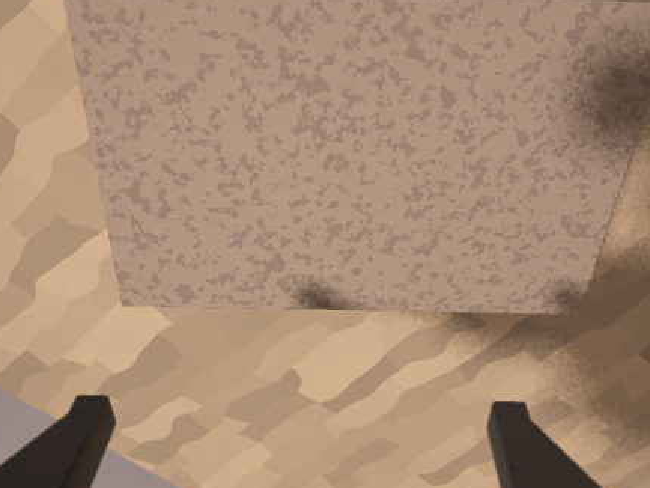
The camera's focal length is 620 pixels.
**What's the camera's distance to the box located at (363, 137)? Write numbers in words.**
Twenty centimetres.

**Give me the direct distance from the spot at pixel (172, 68) to the box located at (363, 137). Write numbers in words.**
Six centimetres.

**Which one is closer up, the spot at pixel (340, 404) or the spot at pixel (623, 23)?**
The spot at pixel (623, 23).

**Estimate the real-world distance between the spot at pixel (403, 419) and the spot at pixel (39, 375). Write numbers in words.**
Twenty-three centimetres.

**How far is the spot at pixel (172, 68) from me, looking through this camera? Write numbers in words.**
Nineteen centimetres.

**What distance separates the spot at pixel (39, 375) from the camera? Write numbers in words.**
Thirty-eight centimetres.

